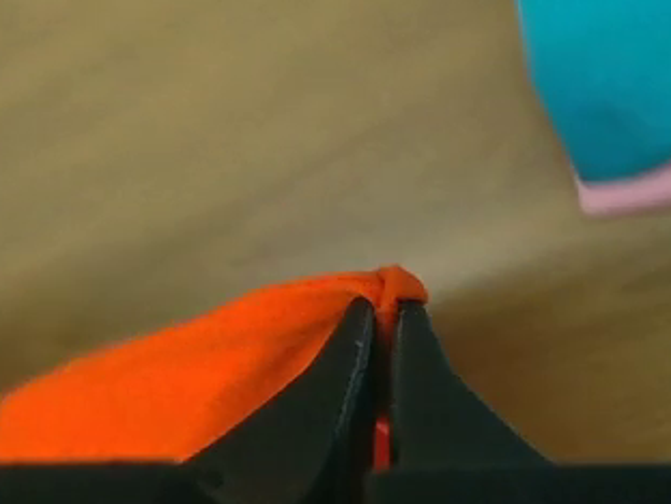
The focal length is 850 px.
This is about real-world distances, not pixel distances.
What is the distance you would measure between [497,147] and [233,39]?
5.57 inches

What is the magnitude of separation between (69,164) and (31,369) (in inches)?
4.19

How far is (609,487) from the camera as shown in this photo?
0.033m

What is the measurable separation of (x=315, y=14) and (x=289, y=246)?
107 millimetres

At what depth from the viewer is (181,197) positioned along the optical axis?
414 mm

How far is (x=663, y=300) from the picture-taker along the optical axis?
12.44 inches

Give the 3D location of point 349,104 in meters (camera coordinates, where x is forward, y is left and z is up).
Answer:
(0.376, -0.007, 0.066)

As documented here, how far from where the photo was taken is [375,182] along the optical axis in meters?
0.370

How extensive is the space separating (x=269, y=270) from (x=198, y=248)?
0.040 m

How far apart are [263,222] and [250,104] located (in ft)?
0.184

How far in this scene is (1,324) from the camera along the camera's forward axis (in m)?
0.462

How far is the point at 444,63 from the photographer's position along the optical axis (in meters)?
0.357

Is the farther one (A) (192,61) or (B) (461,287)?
(A) (192,61)

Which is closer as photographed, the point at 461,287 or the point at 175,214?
the point at 461,287

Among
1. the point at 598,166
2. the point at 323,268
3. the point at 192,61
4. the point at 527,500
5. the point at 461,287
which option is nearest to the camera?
the point at 527,500

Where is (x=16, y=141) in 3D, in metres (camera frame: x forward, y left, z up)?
(0.461, 0.168, 0.059)

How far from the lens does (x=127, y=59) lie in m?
0.431

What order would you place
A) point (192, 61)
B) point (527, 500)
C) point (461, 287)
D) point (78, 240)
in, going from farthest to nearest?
point (78, 240) → point (192, 61) → point (461, 287) → point (527, 500)

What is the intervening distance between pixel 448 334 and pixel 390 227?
0.173 ft

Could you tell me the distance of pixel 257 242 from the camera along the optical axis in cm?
39.5

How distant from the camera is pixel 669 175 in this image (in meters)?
0.283

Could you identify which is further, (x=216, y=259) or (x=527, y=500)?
(x=216, y=259)

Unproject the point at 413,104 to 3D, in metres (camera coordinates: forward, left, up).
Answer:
(0.363, -0.034, 0.064)
